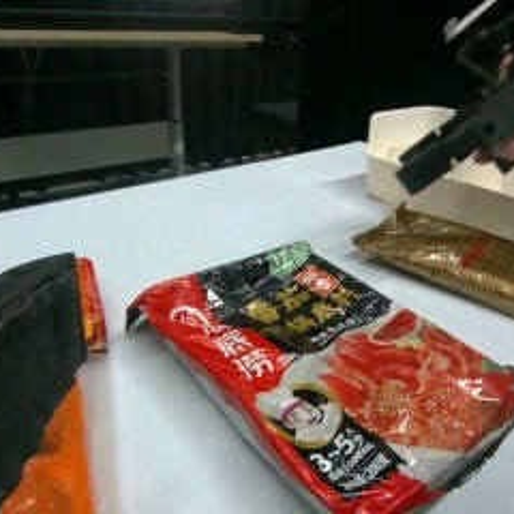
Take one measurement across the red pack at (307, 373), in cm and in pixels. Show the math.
Real span ~ 19.8 cm
Opposite edges: (159, 285), (472, 471)
Apparent span = sqrt((472 - 159)**2 + (471 - 285)**2) = 364 px
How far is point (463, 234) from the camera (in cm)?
39.6
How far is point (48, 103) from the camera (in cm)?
187.8
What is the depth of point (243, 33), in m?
1.357
